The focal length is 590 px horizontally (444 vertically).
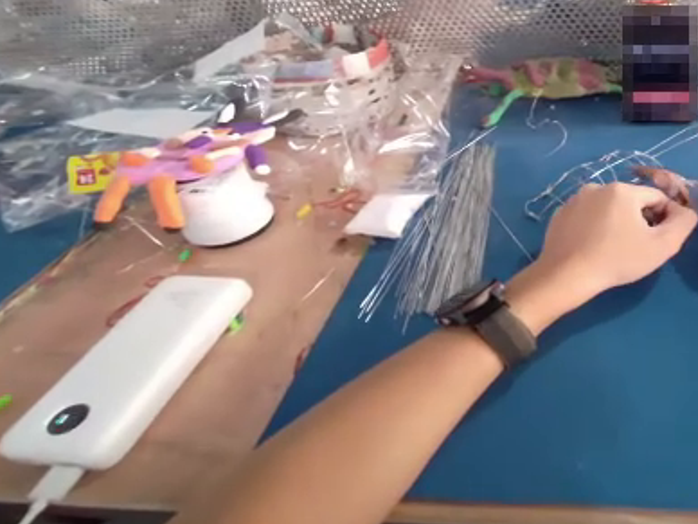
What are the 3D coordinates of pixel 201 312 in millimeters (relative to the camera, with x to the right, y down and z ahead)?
(-94, 39, 501)

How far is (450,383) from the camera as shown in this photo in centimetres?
35.0

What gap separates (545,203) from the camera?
490 millimetres

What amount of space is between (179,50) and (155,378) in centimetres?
65.0

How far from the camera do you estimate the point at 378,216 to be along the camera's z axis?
51.7 cm

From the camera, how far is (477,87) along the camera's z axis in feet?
2.27

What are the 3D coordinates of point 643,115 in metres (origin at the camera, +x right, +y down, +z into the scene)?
(0.287, -0.178, 0.524)

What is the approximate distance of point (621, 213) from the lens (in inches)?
14.42

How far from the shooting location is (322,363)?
461 mm

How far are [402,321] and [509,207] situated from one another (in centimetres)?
15.1

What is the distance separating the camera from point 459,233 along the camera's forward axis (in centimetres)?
50.4

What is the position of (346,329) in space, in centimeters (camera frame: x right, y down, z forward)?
(0.4, 5.9, 47.5)

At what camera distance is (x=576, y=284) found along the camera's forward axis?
14.50 inches

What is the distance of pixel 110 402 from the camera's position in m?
0.47
